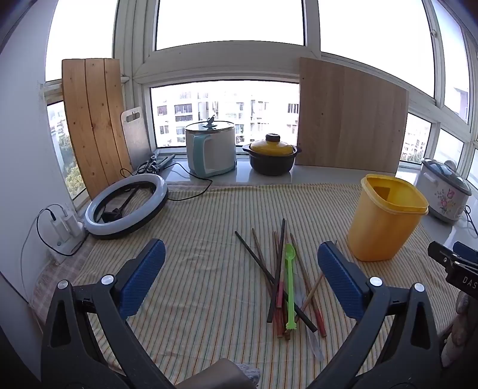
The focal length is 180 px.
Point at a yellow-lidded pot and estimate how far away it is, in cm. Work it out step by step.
Pixel: (271, 146)
Edges: (251, 143), (292, 145)
Size in pixels = sqrt((292 - 251)**2 + (145 - 143)**2) = 41 px
Real size ~ 13.8 cm
Depth = focal length * real size / size in pixels = 180 * 13.8 / 41 = 60.6 cm
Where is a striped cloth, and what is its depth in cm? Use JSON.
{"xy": [203, 311], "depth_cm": 22.2}
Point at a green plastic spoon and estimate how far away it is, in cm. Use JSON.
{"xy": [291, 324], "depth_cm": 18.1}
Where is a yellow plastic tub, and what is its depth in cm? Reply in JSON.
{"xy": [390, 208], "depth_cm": 20.7}
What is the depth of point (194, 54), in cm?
53.0
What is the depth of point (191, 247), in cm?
33.1
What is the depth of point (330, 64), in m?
0.492
